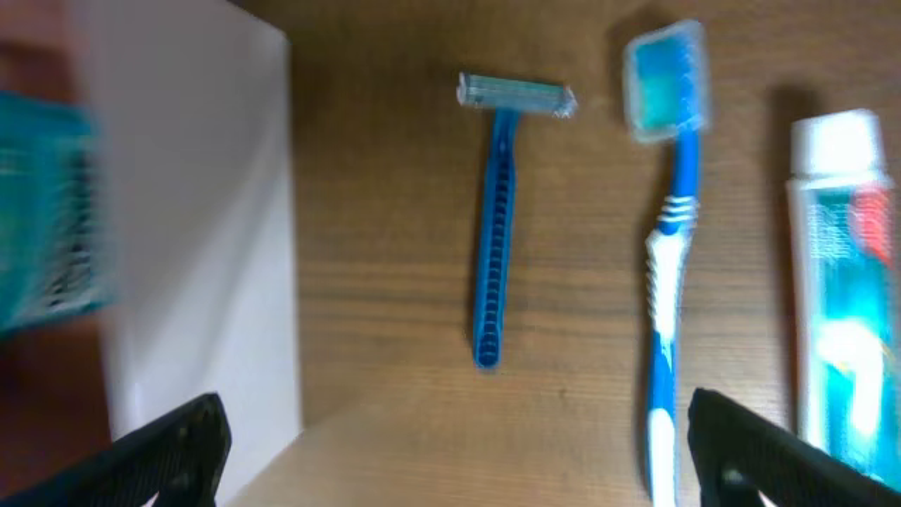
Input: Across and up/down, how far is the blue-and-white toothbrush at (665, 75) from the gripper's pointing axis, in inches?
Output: 2.9 right; 2.4 up
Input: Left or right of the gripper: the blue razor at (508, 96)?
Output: right
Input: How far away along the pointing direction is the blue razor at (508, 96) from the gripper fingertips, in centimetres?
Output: 10.3
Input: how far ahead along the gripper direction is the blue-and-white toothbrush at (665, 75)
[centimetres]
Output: 9.6
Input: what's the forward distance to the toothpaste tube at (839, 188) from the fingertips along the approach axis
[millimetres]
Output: 66
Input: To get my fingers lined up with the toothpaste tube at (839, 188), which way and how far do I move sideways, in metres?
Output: 0.122 right
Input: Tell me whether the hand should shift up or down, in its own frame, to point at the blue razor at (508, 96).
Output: up
